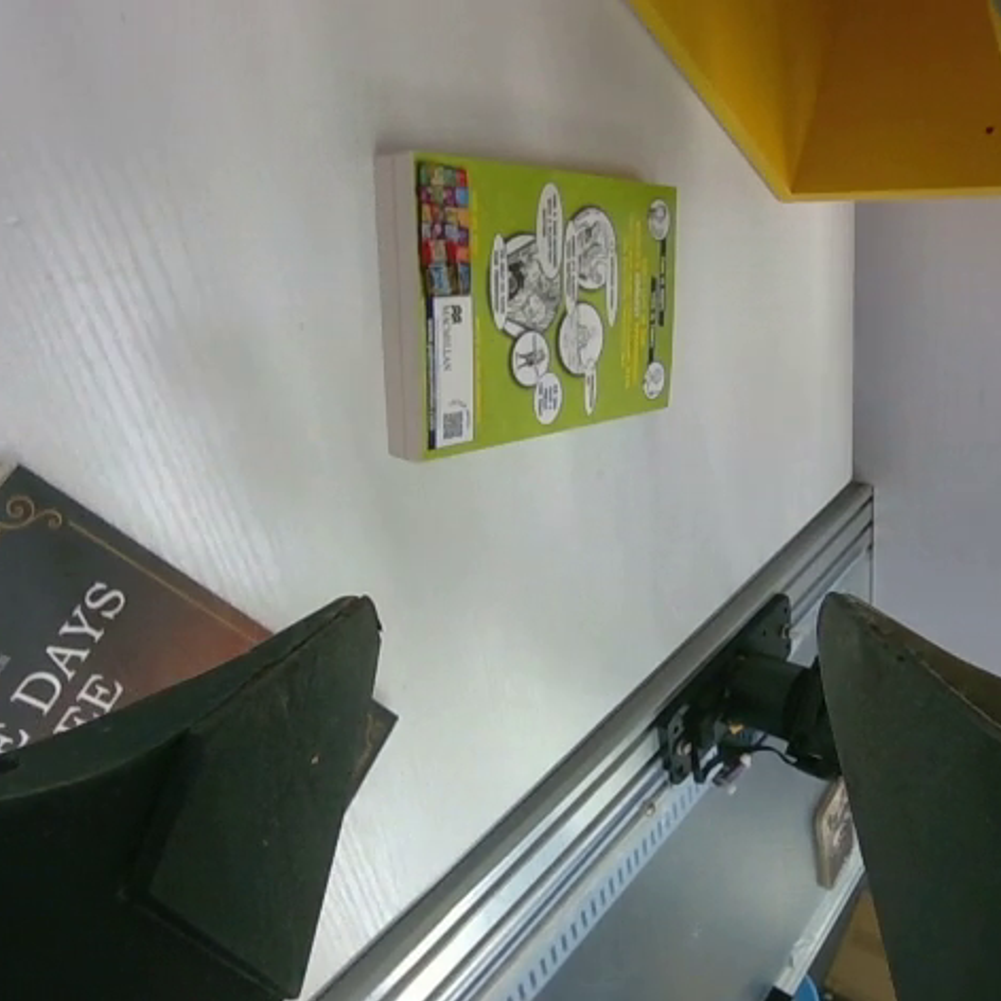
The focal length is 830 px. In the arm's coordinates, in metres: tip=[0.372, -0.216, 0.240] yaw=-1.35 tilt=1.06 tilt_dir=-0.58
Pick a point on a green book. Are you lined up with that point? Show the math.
Green book: at (524, 274)
Going straight down, the gripper lands at: (101, 481)
Error right in the picture ≈ 0.189 m
Error up in the picture ≈ 0.074 m
Picture right, in the arm's axes = (cos(yaw), sin(yaw)) = (cos(-1.35), sin(-1.35)) = (0.219, -0.976)
Picture up, in the arm's axes = (-sin(yaw), cos(yaw)) = (0.976, 0.219)
Move = error right * picture right + error up * picture up = 0.189 * (0.219, -0.976) + 0.074 * (0.976, 0.219) = (0.114, -0.168) m
New position = tip + move = (0.372, -0.216) + (0.114, -0.168) = (0.486, -0.384) m
Length of the move = sqrt(0.114^2 + (-0.168)^2) = 0.203 m
Lined up (within 0.02 m)? 0.203 >= 0.02, so no
